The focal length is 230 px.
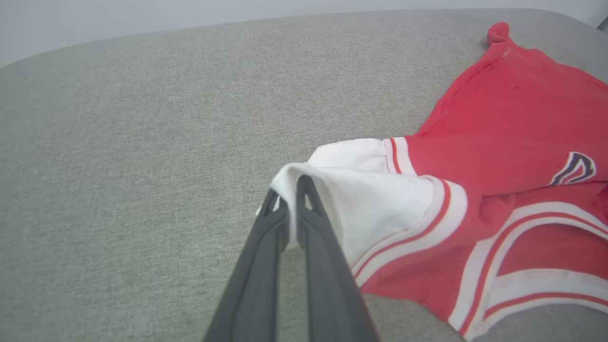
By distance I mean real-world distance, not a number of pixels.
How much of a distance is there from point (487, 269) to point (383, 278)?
0.067 metres

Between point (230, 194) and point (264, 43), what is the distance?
0.700 feet

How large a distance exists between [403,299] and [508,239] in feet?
0.257

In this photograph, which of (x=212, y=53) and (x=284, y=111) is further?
(x=212, y=53)

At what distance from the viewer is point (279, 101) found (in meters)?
0.221

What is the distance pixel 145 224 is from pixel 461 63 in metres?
0.351

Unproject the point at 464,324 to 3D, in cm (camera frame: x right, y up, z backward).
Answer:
(9.4, -9.4, -12.9)

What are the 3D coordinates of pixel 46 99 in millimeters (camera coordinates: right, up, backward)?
(-275, 68, -232)

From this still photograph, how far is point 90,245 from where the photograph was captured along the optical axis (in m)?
0.145

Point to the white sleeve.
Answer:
[361, 189]

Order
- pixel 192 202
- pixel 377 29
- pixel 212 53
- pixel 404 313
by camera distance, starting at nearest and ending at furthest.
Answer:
pixel 404 313 → pixel 192 202 → pixel 212 53 → pixel 377 29

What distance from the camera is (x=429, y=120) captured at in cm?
20.5

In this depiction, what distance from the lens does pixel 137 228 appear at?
0.500 feet

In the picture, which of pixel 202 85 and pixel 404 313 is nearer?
pixel 404 313

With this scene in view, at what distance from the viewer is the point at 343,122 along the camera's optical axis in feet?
0.679

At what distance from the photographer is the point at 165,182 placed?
0.171 meters

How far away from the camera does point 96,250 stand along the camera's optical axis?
0.472ft

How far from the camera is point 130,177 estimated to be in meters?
0.173
